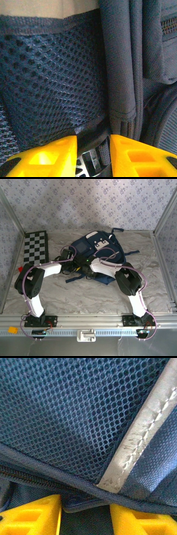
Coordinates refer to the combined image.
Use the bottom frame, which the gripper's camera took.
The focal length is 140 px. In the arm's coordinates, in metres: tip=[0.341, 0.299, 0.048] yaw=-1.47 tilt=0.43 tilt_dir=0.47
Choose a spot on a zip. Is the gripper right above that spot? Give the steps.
Zip: at (18, 474)
Where the gripper would land: (86, 501)
Error right in the image ≈ -0.039 m
Error up in the image ≈ 0.019 m
Image right, in the arm's axes = (cos(yaw), sin(yaw)) = (cos(-1.47), sin(-1.47)) = (0.101, -0.995)
Image up, in the arm's axes = (-sin(yaw), cos(yaw)) = (0.995, 0.101)
Move = error right * image right + error up * image up = -0.039 * (0.101, -0.995) + 0.019 * (0.995, 0.101) = (0.015, 0.041) m
Goal = tip + move = (0.341, 0.299) + (0.015, 0.041) = (0.356, 0.340) m
Length of the move = sqrt(0.015^2 + 0.041^2) = 0.044 m
Lined up (within 0.02 m)? 0.044 >= 0.02, so no
